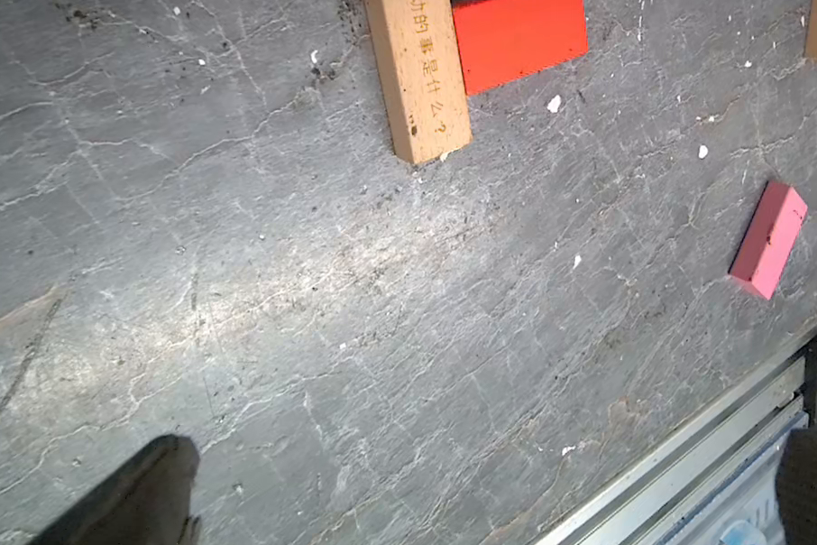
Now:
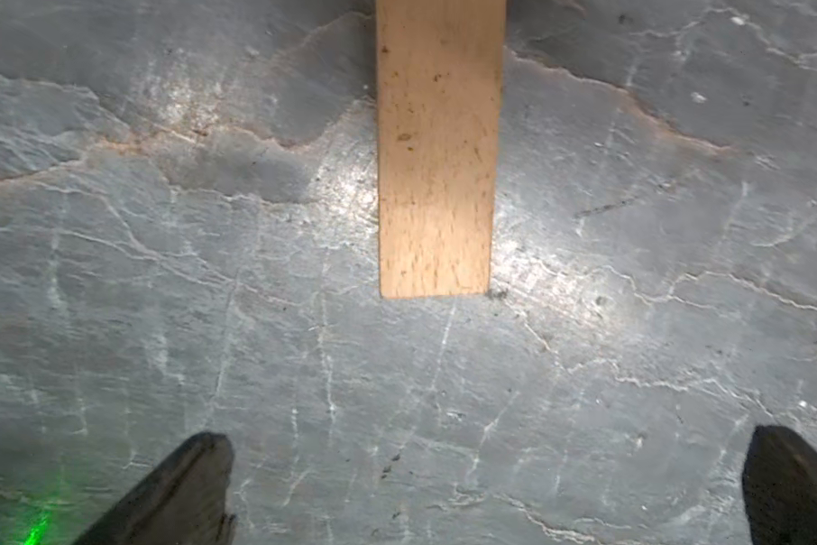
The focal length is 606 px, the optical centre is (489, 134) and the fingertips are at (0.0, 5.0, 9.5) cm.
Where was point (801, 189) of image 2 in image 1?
[158, 251]
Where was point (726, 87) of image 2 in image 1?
out of view
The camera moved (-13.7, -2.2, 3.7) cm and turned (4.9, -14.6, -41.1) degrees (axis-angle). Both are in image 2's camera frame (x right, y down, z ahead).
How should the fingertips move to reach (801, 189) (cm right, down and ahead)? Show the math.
In image 1: (158, 251)
Lens distortion: small
With the camera's turn undone = (158, 251) rotated by (-4.9, 14.6, 41.1) degrees = (313, 112)
Disparity in x = 313 - 801 = -488 px
Pixels from centre = 313 - 489 = -176 px
Depth = (focal length · move right - pixels from centre · move ahead) / disparity = (606 · (-13.7) - (-176) · 3.7) / (-488) = (-8302.2 - (-651.2)) / (-488) = -7651 / (-488) = 15.7 cm
Right of the camera = (x - centre x) · depth / focal length = (801 - 489) · 15.7 / 606 = 8.1 cm
Down from the camera = (y - centre y) · depth / focal length = (189 - 134) · 15.7 / 606 = 1.4 cm
Offset = (right, down, depth) - fingertips = (8.1, 1.4, 15.7) - (0.0, 5.0, 9.5) = (8.1, -3.6, 6.2) cm
Between the fingers? no
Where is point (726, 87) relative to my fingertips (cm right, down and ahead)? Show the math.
In image 1: out of view, so can't triangulate
Depth ≈ 14.5 cm
Right of the camera = (x - centre x) · depth / focal length = (726 - 489) · 14.5 / 606 = 5.7 cm
Down from the camera = (y - centre y) · depth / focal length = (87 - 134) · 14.5 / 606 = -1.1 cm
Offset = (right, down, depth) - fingertips = (5.7, -1.1, 14.5) - (0.0, 5.0, 9.5) = (5.7, -6.1, 5.0) cm
Between the fingers? no
